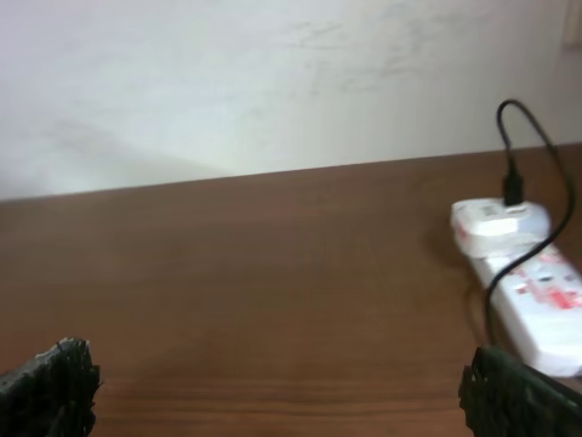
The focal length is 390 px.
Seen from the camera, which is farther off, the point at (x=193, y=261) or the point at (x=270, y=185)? point at (x=270, y=185)
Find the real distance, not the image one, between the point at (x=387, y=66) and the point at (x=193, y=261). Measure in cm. 36.7
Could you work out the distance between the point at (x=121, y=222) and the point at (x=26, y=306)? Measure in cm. 16.8
